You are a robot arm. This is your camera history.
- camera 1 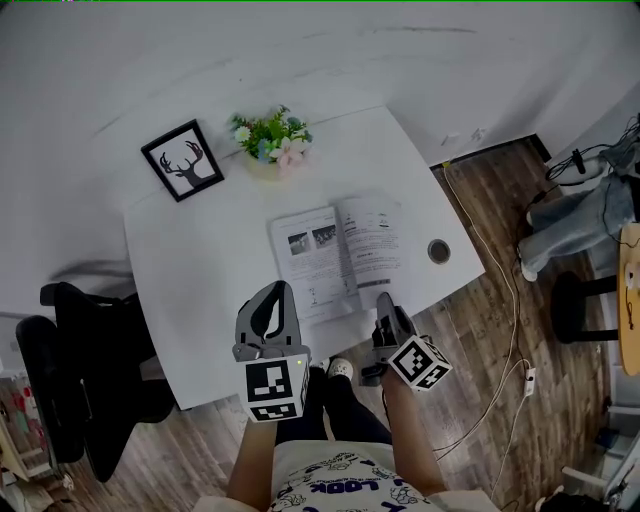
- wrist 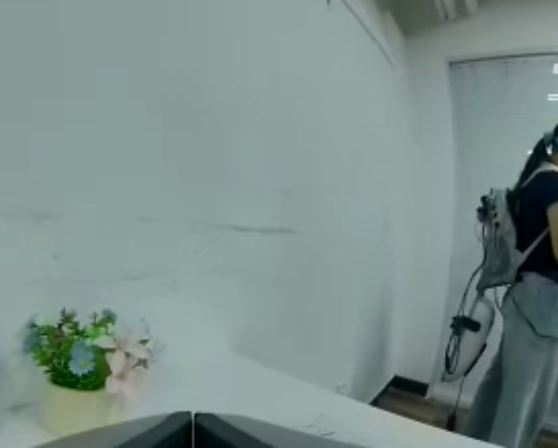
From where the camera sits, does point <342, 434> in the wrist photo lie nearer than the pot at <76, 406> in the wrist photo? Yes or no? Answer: no
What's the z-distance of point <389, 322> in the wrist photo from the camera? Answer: 189.3 cm
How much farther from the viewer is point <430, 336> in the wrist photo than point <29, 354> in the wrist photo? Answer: 183.6 cm
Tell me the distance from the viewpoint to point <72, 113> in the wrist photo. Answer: 42.2 cm
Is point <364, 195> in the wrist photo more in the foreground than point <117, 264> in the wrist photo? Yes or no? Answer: no
